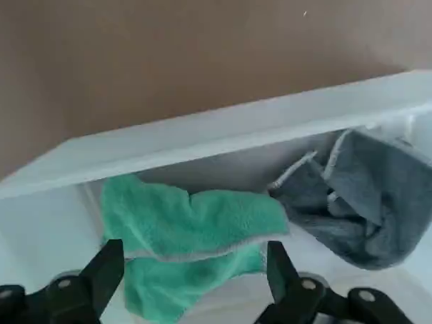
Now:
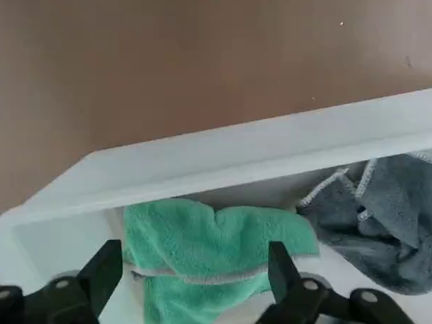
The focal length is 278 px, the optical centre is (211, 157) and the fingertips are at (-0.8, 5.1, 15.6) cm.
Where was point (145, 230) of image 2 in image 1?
[121, 213]
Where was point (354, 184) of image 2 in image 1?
[323, 167]
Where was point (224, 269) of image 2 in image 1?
[198, 247]
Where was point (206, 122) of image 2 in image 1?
[181, 109]
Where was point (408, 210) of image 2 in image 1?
[371, 190]
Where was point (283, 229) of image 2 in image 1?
[255, 210]
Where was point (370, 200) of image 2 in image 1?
[336, 181]
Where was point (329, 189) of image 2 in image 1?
[299, 172]
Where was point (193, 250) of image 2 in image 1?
[169, 231]
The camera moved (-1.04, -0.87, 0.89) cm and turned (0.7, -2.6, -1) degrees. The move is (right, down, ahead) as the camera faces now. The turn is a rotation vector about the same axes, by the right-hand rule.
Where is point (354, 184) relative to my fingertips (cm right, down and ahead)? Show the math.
Same point in image 1: (323, 167)
Lens distortion: small, but the point shifts too little to triangulate reliably
Depth by eye ~ 22.9 cm
Right of the camera = (x - centre x) * depth / focal length = (354 - 211) * 22.9 / 278 = 11.8 cm
Down from the camera = (y - centre y) * depth / focal length = (184 - 157) * 22.9 / 278 = 2.2 cm
Offset = (right, down, depth) - fingertips = (11.8, 2.2, 22.9) - (-0.8, 5.1, 15.6) = (12.6, -2.9, 7.3) cm
Between the fingers? no
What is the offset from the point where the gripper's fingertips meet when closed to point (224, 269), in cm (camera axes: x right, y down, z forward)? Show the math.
Same point in image 1: (198, 247)
Lens distortion: small
Corrected for the turn = (198, 247) rotated by (-0.7, 2.6, 1) degrees = (209, 251)
Parallax in y = 251 - 269 = -18 px
Pixels from centre = 251 - 157 = 94 px
Depth = (focal length * move down - pixels from centre * move ahead) / parallax = (278 * (-0.87) - 94 * 0.89) / (-18) = (-241.86 - 83.66) / (-18) = -325.52 / (-18) = 18.1 cm
Right of the camera = (x - centre x) * depth / focal length = (224 - 211) * 18.1 / 278 = 0.8 cm
Down from the camera = (y - centre y) * depth / focal length = (269 - 157) * 18.1 / 278 = 7.3 cm
Offset = (right, down, depth) - fingertips = (0.8, 7.3, 18.1) - (-0.8, 5.1, 15.6) = (1.6, 2.2, 2.5) cm
Between the fingers? no
